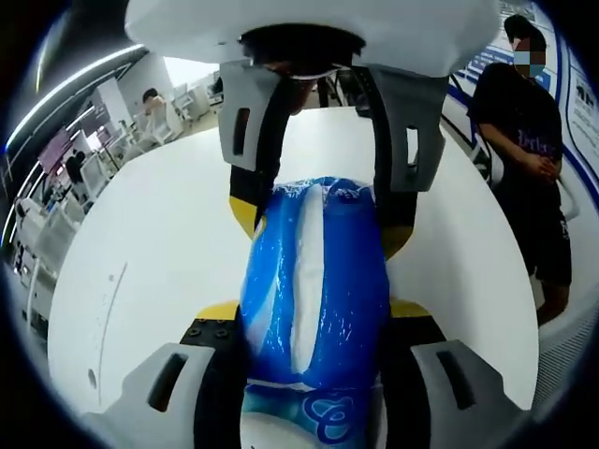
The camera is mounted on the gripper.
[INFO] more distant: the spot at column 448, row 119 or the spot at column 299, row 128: the spot at column 448, row 119
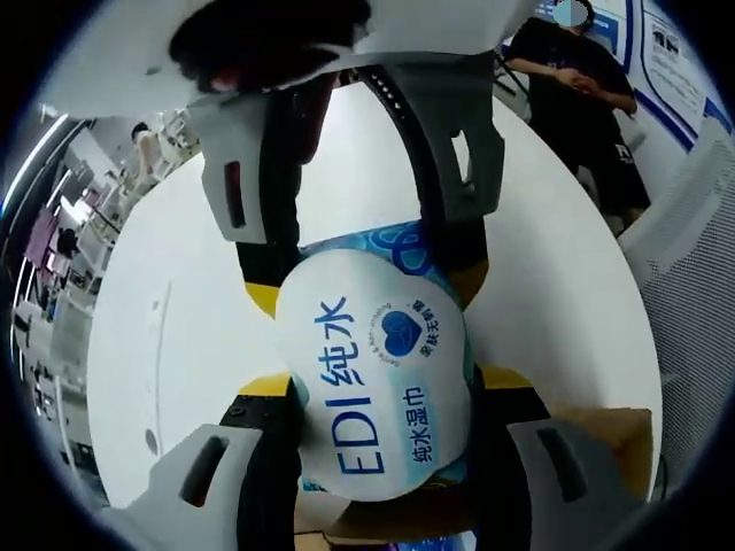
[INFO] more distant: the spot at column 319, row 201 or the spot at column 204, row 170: the spot at column 319, row 201
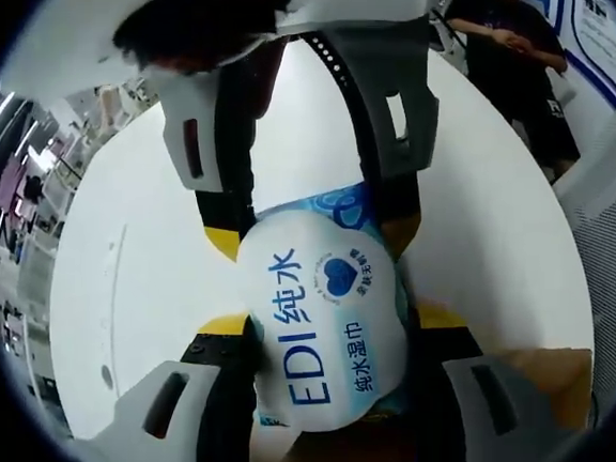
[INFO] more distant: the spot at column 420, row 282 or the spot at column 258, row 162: the spot at column 258, row 162
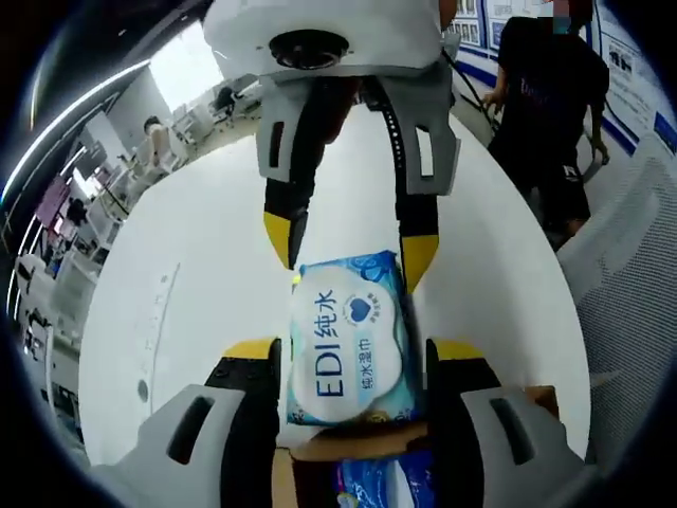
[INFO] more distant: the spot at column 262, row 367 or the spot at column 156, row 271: the spot at column 156, row 271
